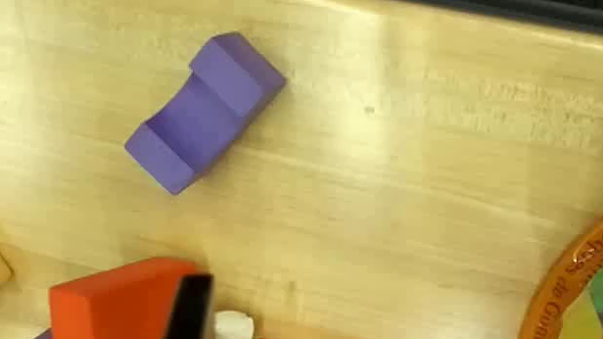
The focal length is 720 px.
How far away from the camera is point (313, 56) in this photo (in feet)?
1.215

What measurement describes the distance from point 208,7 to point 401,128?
11.8cm

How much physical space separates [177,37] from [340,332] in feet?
0.608

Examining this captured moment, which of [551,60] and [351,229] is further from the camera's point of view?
[351,229]

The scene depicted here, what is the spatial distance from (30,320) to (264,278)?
0.173 m

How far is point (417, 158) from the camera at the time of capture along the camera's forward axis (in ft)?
1.211

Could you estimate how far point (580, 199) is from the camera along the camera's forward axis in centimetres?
35.7

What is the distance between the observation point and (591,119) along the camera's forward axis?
0.348 meters

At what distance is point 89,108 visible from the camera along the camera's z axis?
410 mm

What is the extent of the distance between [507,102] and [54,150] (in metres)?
0.256

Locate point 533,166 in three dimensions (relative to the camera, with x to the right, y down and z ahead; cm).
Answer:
(11.4, -0.1, 35.9)

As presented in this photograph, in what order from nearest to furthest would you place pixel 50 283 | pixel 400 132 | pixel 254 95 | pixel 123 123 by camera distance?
1. pixel 254 95
2. pixel 400 132
3. pixel 123 123
4. pixel 50 283

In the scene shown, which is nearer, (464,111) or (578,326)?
(578,326)

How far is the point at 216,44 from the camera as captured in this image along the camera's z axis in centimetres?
34.4

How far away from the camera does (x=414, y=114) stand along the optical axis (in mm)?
365

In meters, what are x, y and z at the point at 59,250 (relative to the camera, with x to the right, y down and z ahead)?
(-0.151, 0.050, 0.441)

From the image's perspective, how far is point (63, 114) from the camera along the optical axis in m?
0.415

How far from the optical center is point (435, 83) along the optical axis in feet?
1.180

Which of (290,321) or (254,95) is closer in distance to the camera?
(254,95)

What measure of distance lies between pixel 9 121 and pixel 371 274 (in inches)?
9.16

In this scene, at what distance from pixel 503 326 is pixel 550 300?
0.032 metres

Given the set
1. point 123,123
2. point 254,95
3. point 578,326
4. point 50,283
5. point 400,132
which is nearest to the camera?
point 578,326

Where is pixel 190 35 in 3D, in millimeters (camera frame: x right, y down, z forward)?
(-59, -70, 385)
